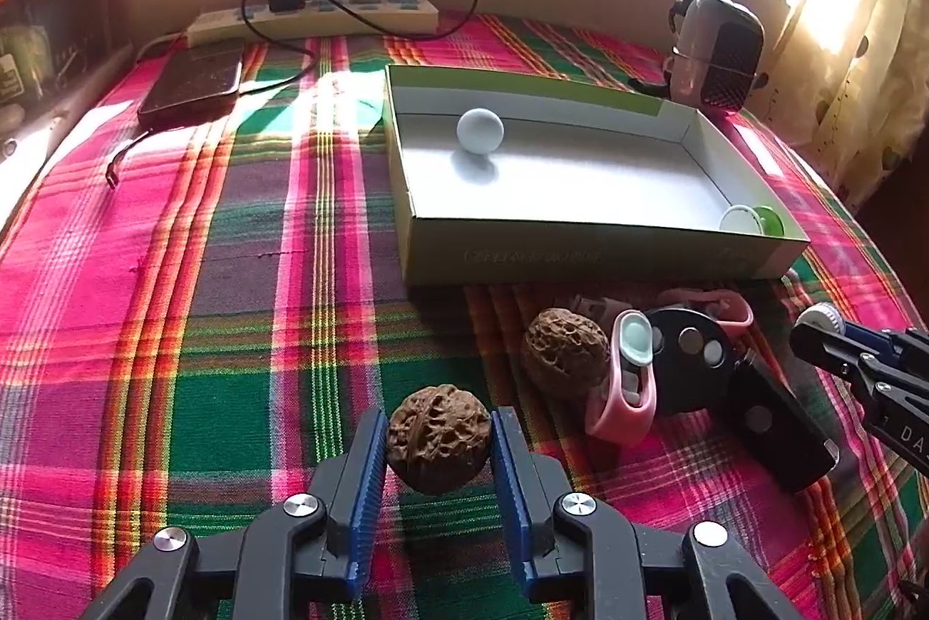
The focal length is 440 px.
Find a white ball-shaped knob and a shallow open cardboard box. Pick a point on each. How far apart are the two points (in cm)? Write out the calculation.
White ball-shaped knob: pixel (478, 130), depth ≈ 22.7 cm
Shallow open cardboard box: pixel (579, 251), depth ≈ 17.1 cm
Offset across the image ≈ 8.2 cm
Depth offset = 22.7 - 17.1 = 5.6 cm
Distance = √(offset across the image² + depth offset²) = √(8.2² + 5.6²) = 9.9 cm
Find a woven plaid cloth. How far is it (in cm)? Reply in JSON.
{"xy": [150, 323], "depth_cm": 15.1}
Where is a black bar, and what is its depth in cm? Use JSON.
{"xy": [778, 431], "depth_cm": 13.2}
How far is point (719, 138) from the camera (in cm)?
25.9
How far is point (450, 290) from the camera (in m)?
0.178
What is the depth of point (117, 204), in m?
0.191
